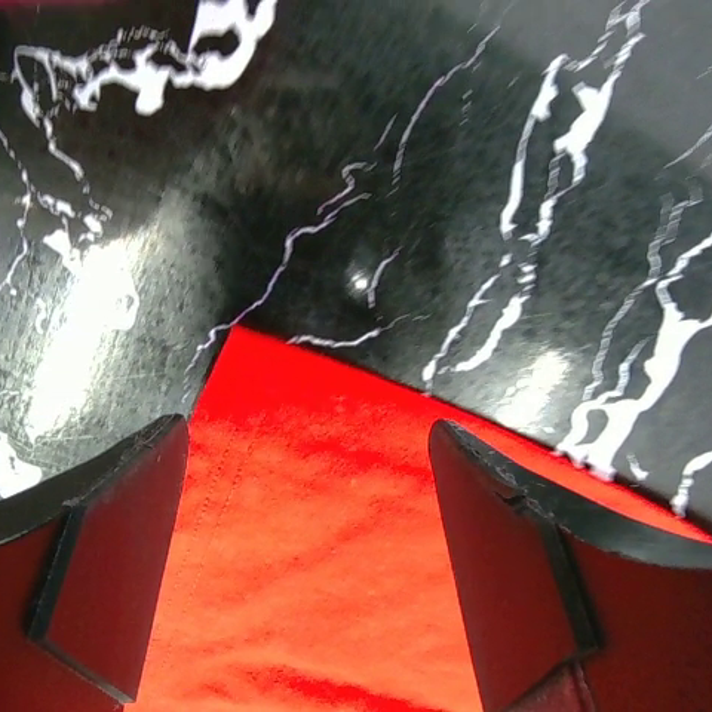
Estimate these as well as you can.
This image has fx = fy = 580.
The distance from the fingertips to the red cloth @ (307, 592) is seventy-seven millimetres.
